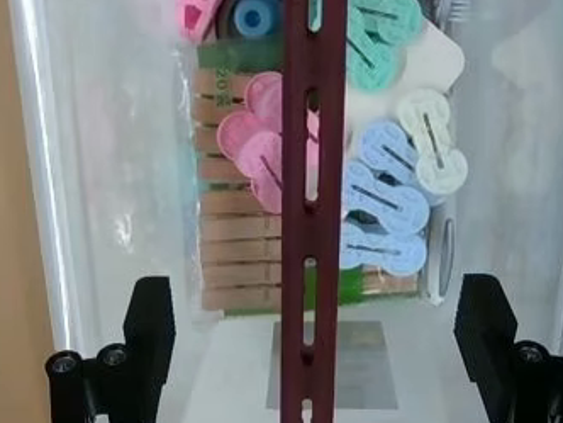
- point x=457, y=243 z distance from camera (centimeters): 39.1
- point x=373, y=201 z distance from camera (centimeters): 34.9
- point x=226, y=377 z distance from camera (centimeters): 35.5
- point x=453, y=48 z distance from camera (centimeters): 34.8
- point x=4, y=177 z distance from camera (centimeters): 43.7
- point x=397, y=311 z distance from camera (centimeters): 39.3
